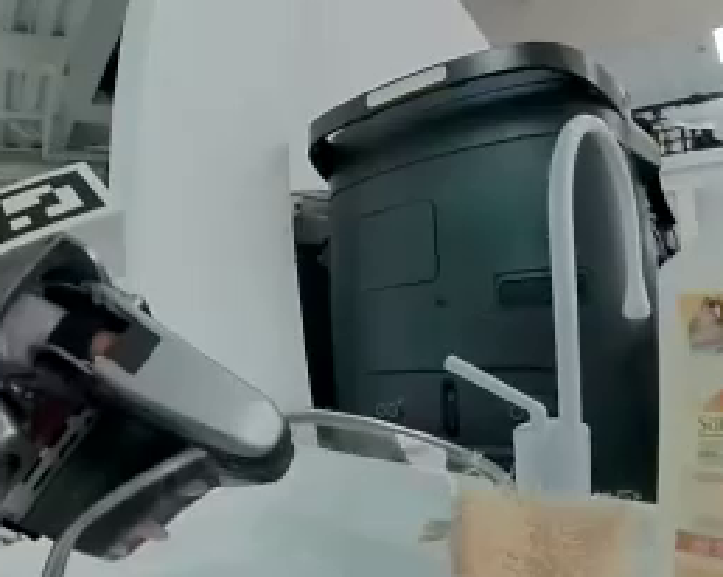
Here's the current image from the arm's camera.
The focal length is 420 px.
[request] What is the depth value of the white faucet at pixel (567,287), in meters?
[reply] 0.251m
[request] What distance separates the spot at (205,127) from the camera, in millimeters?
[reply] 646mm
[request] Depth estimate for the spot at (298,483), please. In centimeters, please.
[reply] 52.3cm
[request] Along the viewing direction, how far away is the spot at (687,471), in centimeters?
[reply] 16.7cm
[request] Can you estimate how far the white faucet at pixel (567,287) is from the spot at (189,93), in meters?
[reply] 0.613m
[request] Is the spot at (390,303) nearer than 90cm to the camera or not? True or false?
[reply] True
